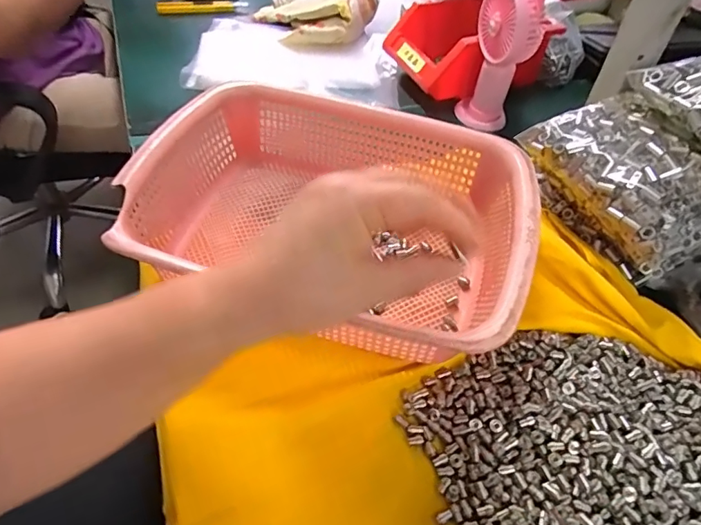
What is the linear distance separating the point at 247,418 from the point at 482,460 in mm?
152

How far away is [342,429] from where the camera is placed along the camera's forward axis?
319mm

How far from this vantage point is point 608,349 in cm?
37.1

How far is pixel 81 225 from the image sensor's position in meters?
1.37

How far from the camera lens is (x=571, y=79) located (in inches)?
25.09

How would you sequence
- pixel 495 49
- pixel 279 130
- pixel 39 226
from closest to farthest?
pixel 279 130, pixel 495 49, pixel 39 226

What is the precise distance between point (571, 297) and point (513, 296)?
0.371ft

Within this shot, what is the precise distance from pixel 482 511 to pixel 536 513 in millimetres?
32

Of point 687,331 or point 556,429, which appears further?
point 687,331

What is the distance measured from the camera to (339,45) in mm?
650

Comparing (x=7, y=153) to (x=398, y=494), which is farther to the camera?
(x=7, y=153)

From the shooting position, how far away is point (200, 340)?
226 millimetres

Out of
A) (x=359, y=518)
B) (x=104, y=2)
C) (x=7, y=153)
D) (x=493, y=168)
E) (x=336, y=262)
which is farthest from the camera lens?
(x=104, y=2)

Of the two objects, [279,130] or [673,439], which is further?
[279,130]

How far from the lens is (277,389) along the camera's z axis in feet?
1.09

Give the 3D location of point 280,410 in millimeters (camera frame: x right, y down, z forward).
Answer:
(-47, 99, 324)

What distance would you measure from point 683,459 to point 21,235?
1522mm

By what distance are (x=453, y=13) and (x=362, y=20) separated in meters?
0.12

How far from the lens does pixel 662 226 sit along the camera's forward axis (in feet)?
1.13

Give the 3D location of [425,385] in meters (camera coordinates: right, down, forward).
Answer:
(0.053, 0.087, 0.345)

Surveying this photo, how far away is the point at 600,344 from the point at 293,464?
0.25 m

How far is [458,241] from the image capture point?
0.24 meters

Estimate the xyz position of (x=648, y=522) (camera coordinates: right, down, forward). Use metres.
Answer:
(0.172, 0.150, 0.281)
